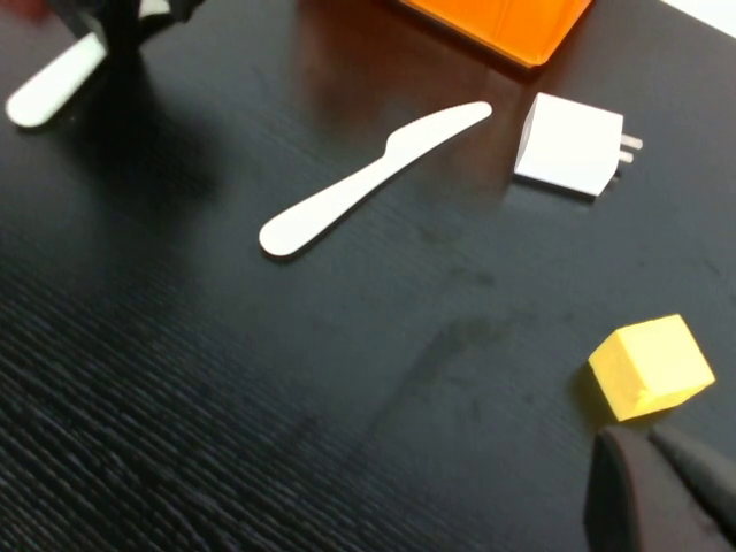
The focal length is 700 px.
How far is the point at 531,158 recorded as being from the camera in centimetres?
39.8

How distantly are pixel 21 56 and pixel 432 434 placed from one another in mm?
320

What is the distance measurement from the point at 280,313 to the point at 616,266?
189 mm

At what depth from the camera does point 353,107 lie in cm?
42.4

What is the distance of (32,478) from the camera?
298mm

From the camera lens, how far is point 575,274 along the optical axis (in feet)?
1.261

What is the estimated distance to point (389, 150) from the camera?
41.1cm

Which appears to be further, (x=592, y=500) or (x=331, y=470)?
(x=331, y=470)

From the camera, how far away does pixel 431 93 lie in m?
0.438

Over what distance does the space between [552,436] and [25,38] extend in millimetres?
374

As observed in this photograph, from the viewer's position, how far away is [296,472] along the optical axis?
31.2 centimetres

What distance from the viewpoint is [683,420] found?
0.350 meters

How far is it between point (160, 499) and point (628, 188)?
0.311 meters

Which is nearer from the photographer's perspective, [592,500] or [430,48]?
[592,500]

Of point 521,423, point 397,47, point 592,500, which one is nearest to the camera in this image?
point 592,500

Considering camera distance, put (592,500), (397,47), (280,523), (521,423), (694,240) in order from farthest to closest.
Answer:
(397,47)
(694,240)
(521,423)
(280,523)
(592,500)

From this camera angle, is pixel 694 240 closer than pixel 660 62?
Yes

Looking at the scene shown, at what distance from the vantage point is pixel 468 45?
0.463 meters

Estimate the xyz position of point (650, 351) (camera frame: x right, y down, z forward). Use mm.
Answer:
(132, 28, 325)

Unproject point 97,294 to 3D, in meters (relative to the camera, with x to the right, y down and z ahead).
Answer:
(-0.131, 0.002, 0.343)

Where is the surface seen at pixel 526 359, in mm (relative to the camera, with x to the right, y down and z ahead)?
(81, 35, 355)

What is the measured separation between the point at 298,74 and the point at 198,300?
16.7cm

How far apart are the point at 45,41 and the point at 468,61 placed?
0.260m
